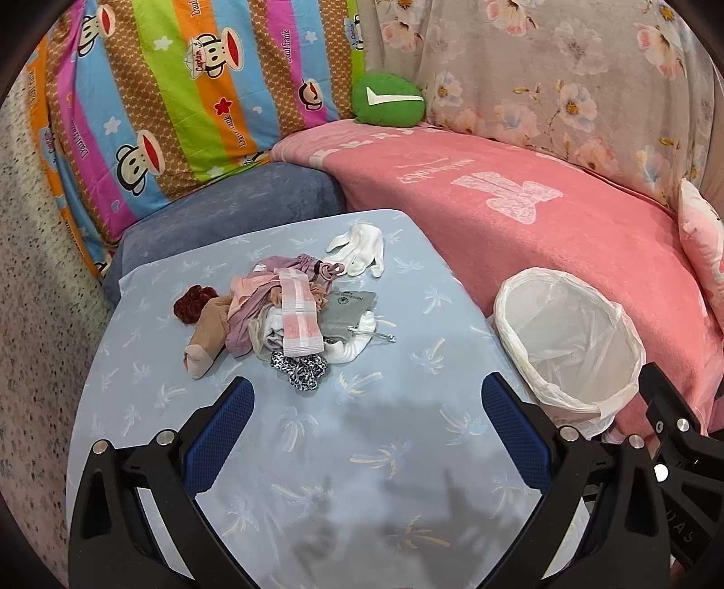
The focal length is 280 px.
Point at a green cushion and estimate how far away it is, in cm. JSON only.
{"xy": [388, 101], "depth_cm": 103.9}
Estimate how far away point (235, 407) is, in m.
0.09
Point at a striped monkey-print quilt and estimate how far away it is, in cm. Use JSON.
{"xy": [180, 91], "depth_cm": 56.2}
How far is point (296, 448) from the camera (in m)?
0.24
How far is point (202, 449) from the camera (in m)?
0.07
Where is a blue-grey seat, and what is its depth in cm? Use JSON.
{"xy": [226, 212], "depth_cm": 67.9}
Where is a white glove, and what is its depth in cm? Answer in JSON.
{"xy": [359, 248], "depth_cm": 44.1}
